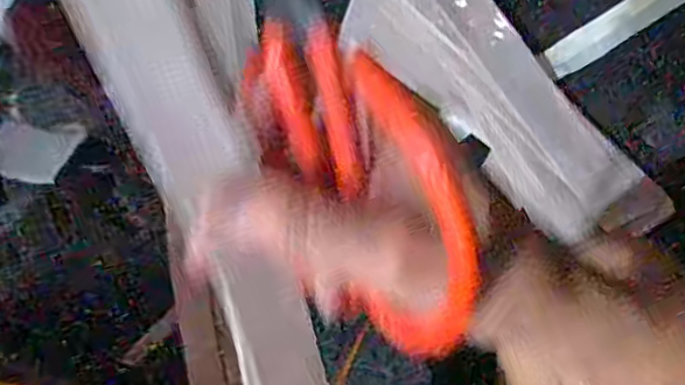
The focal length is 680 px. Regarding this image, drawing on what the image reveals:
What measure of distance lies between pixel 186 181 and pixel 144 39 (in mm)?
46

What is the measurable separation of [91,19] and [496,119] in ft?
1.584

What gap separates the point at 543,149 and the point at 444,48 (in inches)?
5.88

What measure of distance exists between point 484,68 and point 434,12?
0.082 metres

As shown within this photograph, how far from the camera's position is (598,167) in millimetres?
605

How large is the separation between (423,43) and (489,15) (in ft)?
0.246

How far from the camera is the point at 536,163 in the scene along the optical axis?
62.4cm

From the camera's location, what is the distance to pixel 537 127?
0.633 metres

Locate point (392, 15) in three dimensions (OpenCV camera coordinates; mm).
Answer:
(55, -184, 707)

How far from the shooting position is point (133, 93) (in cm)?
22.5

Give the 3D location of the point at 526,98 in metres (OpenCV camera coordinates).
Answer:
(0.183, -0.093, 0.648)

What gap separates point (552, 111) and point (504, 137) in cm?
5.4

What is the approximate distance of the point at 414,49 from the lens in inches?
27.25

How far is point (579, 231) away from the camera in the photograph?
0.594 meters

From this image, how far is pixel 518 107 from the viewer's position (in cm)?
64.6

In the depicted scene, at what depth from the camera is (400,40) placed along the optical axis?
0.699 meters

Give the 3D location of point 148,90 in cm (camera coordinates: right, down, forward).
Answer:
(-5.8, -3.2, 22.7)

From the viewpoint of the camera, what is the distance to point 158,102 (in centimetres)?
22.7
